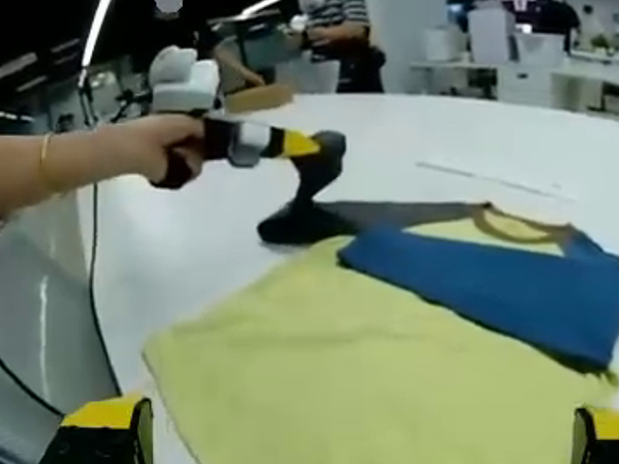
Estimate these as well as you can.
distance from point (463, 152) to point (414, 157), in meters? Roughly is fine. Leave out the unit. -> 0.09
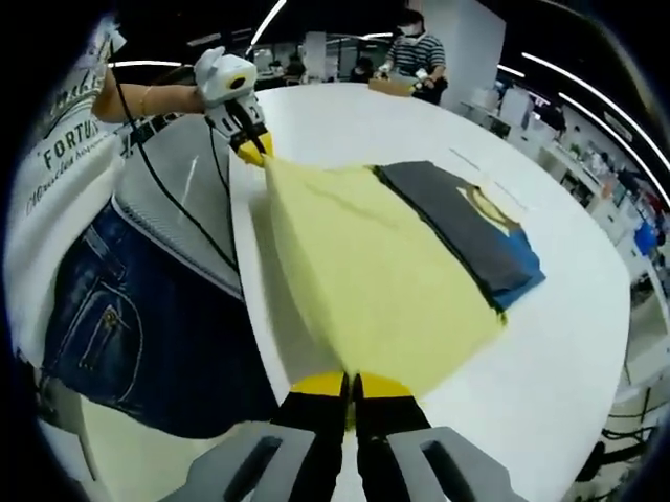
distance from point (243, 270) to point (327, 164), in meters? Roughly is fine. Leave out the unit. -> 0.26
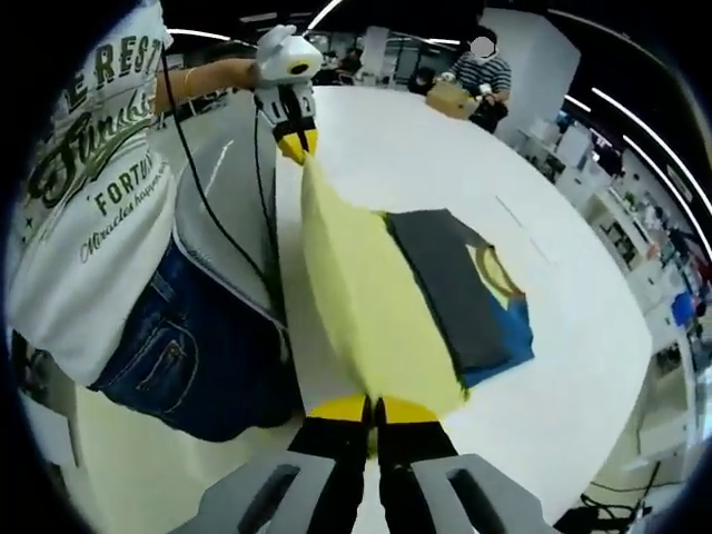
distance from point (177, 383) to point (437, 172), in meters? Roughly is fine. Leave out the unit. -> 0.66
